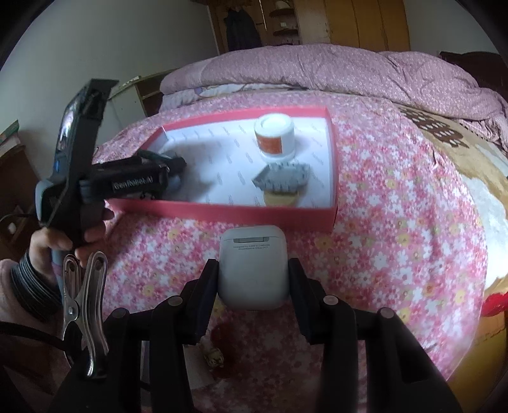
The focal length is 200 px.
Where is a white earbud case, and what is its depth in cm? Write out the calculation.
Pixel: (254, 266)
Opposite edges: (218, 267), (288, 267)
Size in pixels = 288 - 218 = 70 px
Actual size ~ 4.0 cm
Distance = focal length * actual size / size in pixels = 200 * 4.0 / 70 = 11.4 cm
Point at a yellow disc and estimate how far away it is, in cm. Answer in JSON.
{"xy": [281, 199], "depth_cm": 16.8}
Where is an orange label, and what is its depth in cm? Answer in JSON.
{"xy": [276, 136], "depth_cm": 17.6}
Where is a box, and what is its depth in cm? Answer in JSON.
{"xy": [222, 211], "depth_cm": 15.8}
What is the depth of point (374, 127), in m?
0.25
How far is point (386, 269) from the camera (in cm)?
11.8
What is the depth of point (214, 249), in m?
0.16
